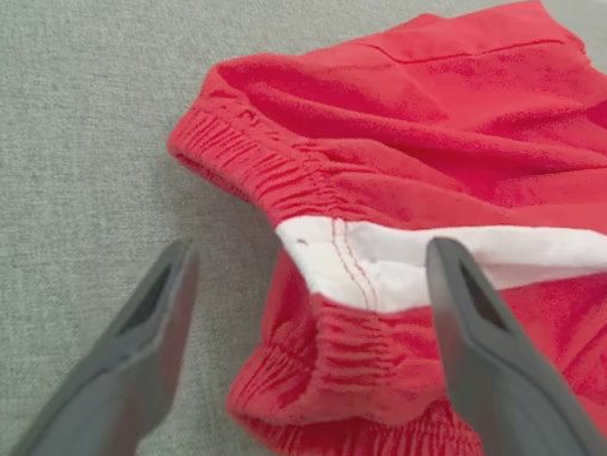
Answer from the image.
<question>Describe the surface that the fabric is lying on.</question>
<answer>It is lying on a plain grey surface that looks like woven cloth.</answer>
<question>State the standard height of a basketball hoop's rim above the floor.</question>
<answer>A standard basketball rim is 10 feet, or about 3.05 metres, above the floor.</answer>
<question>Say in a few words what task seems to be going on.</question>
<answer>Handling or folding a garment</answer>
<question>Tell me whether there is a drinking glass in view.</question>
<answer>No, there is no drinking glass in view.</answer>
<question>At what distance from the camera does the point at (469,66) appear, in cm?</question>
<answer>24.0 centimeters</answer>
